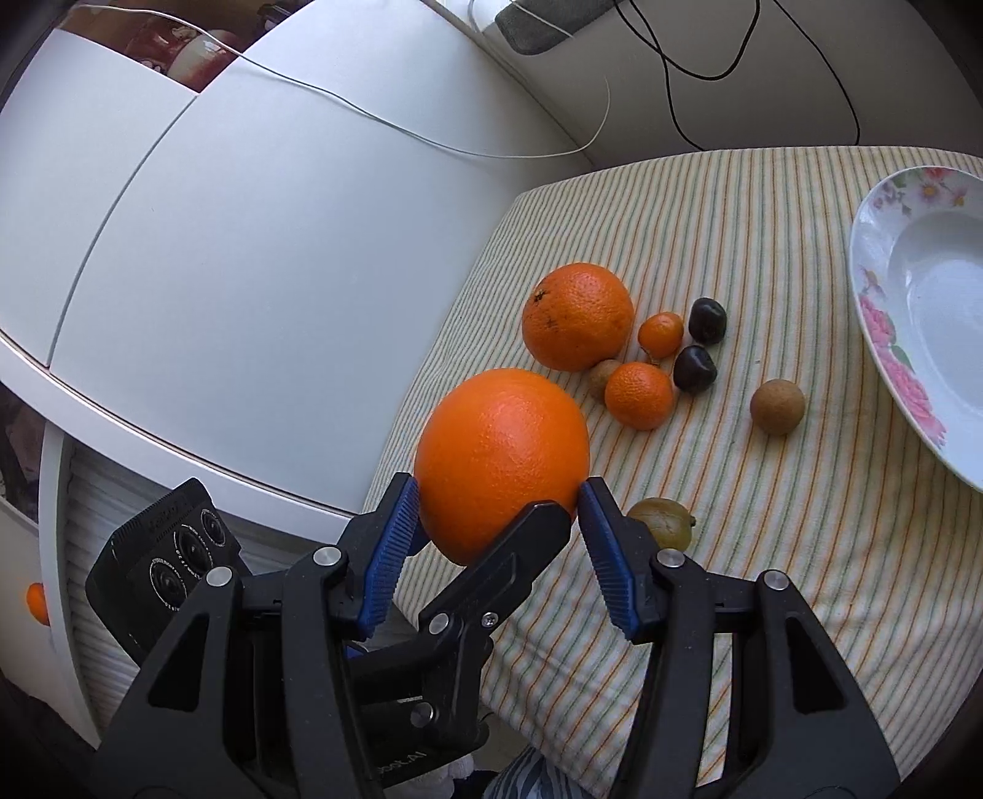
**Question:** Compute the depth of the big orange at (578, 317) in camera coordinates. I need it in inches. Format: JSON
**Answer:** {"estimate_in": 8.1}

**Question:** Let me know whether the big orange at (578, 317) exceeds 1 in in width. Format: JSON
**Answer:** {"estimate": true}

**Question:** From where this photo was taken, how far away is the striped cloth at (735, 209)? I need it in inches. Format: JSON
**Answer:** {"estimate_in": 7.8}

